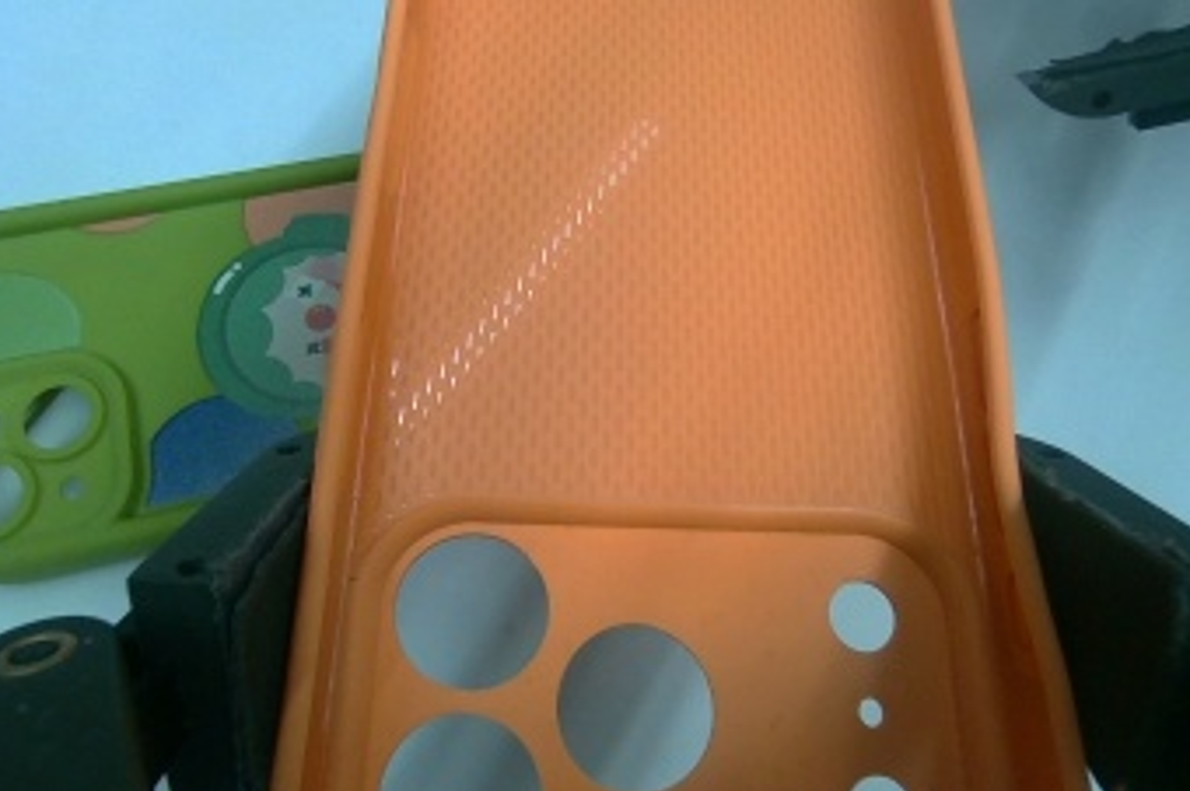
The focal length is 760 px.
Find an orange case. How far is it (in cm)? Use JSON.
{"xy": [673, 390], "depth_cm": 8.5}
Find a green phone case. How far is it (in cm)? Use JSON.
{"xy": [120, 316], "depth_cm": 15.0}
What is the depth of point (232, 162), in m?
0.17
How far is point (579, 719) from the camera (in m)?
0.14
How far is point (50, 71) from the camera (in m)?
0.18
